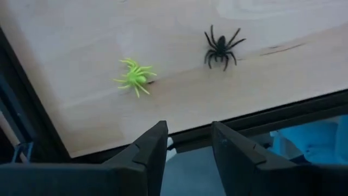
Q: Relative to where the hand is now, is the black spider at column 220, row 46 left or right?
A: Right.
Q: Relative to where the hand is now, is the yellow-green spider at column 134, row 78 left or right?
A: Left.
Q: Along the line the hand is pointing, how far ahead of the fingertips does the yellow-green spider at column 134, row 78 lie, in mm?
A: 55mm.
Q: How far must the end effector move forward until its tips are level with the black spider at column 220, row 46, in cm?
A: 5.2cm.
